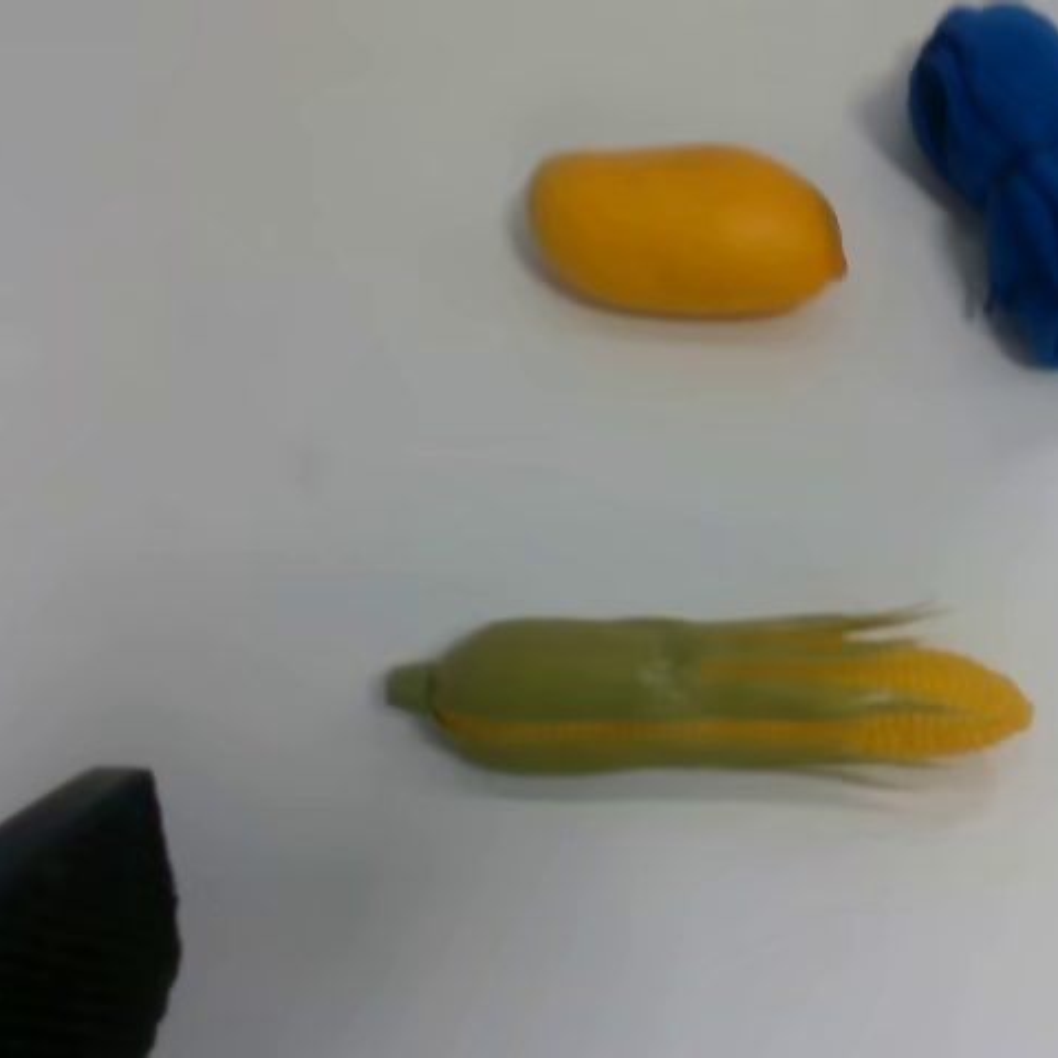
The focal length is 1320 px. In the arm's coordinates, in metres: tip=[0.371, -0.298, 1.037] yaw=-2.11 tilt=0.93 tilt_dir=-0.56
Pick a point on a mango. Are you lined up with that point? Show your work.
Mango: pixel (684, 232)
Where the gripper would land, going straight down: below the image
Offset right in the image ≈ -0.002 m
Offset up in the image ≈ 0.302 m
Image right, in the arm's axes = (cos(yaw), sin(yaw)) = (cos(-2.11), sin(-2.11)) = (-0.513, -0.858)
Image up, in the arm's axes = (-sin(yaw), cos(yaw)) = (0.858, -0.513)
Move = offset right · image right + offset up · image up = -0.002 · (-0.513, -0.858) + 0.302 · (0.858, -0.513) = (0.260, -0.153) m
Target = tip + move = (0.371, -0.298) + (0.260, -0.153) = (0.631, -0.451) m
Distance to move = √(0.260² + (-0.153)²) = 0.302 m
Lined up (within 0.02 m)? 0.302 ≥ 0.02, so no
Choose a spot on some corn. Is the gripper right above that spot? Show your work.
Corn: pixel (713, 695)
Where the gripper would land, going straight down: below the image
Offset right in the image ≈ 0.008 m
Offset up in the image ≈ 0.132 m
Image right, in the arm's axes = (cos(yaw), sin(yaw)) = (cos(-2.11), sin(-2.11)) = (-0.513, -0.858)
Image up, in the arm's axes = (-sin(yaw), cos(yaw)) = (0.858, -0.513)
Move = offset right · image right + offset up · image up = 0.008 · (-0.513, -0.858) + 0.132 · (0.858, -0.513) = (0.109, -0.075) m
Target = tip + move = (0.371, -0.298) + (0.109, -0.075) = (0.480, -0.373) m
Distance to move = √(0.109² + (-0.075)²) = 0.132 m
Lined up (within 0.02 m)? 0.132 ≥ 0.02, so no
